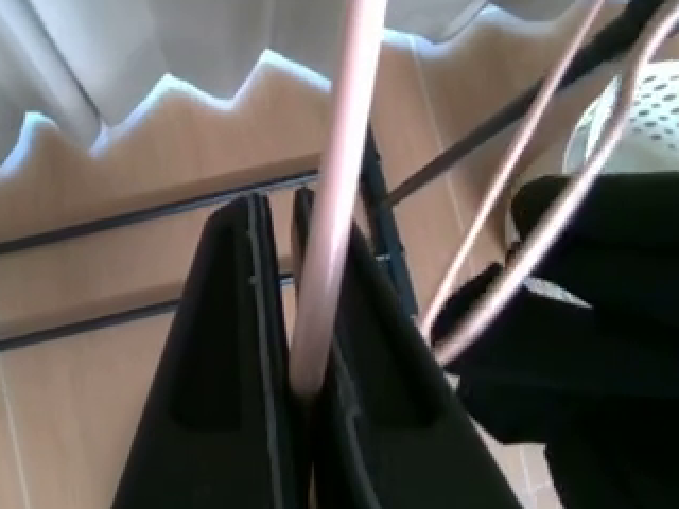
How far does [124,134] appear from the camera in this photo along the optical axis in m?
1.200

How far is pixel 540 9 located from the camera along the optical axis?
1283 mm

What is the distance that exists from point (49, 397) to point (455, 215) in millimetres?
772

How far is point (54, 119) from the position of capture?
3.524 ft

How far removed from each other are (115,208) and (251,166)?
0.252 metres

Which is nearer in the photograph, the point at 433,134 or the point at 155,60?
the point at 155,60

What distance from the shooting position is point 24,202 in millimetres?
1157

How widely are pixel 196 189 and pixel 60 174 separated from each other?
0.244 m

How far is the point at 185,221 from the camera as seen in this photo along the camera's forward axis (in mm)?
1200

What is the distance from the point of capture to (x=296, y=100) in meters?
1.259

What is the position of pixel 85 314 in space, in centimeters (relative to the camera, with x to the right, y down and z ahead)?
(-44.0, 10.4, 115.3)

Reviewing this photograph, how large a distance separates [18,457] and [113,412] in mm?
176

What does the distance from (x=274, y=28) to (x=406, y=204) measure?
0.382 metres

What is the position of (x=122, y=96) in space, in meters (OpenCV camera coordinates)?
(-0.354, -0.258, 1.084)

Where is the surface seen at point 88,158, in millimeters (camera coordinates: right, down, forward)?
(-450, -174, 1186)

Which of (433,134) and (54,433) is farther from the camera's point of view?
(433,134)

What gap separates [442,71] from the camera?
4.295ft

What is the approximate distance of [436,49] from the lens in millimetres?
1312

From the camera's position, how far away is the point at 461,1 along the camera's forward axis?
1.135 metres

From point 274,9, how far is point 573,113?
0.587 m
